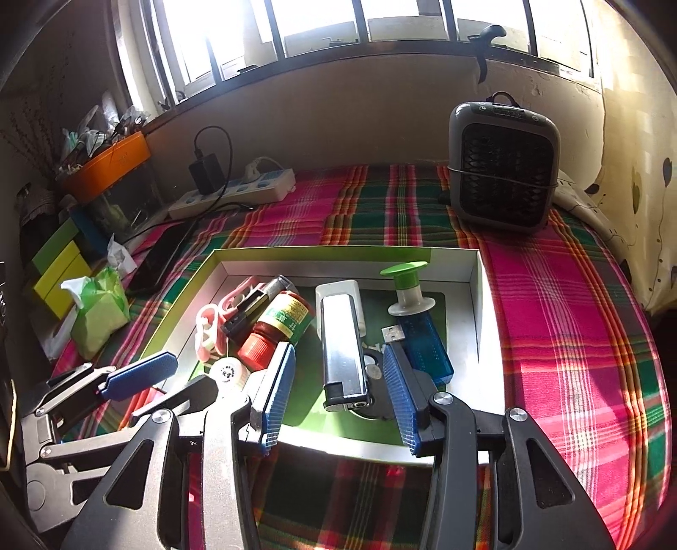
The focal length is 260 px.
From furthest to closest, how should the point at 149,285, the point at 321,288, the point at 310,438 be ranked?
the point at 149,285
the point at 321,288
the point at 310,438

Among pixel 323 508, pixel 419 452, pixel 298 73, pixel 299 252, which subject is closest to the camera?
pixel 419 452

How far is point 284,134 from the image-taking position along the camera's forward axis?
0.395 meters

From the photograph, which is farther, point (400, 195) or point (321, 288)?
point (400, 195)

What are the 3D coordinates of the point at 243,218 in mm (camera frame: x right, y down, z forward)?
(-132, -93, 345)

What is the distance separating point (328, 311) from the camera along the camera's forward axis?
0.165 m

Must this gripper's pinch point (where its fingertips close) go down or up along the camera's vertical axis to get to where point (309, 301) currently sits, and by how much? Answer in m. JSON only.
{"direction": "up", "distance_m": 0.022}

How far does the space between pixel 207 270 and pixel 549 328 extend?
30.3cm

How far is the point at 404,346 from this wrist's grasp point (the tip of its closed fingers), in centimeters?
5.1

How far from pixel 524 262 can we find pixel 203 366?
298mm

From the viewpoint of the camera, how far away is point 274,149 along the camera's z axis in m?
0.416

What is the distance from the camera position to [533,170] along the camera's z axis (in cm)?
17.2

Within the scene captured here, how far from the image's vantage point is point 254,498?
0.363 feet

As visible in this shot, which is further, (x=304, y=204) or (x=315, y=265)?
(x=304, y=204)

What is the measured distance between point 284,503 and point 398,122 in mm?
465

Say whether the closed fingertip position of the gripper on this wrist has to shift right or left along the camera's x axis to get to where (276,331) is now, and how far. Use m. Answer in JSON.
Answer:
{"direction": "left", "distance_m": 0.039}

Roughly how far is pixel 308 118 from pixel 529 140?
0.337 m

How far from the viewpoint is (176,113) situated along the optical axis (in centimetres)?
38.6

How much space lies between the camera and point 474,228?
24.7 centimetres

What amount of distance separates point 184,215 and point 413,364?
456 millimetres

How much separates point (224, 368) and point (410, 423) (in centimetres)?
13.1

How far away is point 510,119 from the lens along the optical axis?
0.514 feet

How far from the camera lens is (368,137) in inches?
14.70

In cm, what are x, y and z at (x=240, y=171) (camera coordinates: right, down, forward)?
(-18.7, -21.9, 44.9)

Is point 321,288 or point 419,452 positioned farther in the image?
point 321,288

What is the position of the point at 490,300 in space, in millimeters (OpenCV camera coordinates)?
(93, 10, 139)

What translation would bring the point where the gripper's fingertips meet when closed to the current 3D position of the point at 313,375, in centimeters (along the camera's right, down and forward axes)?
(-1.6, 2.4, 3.7)
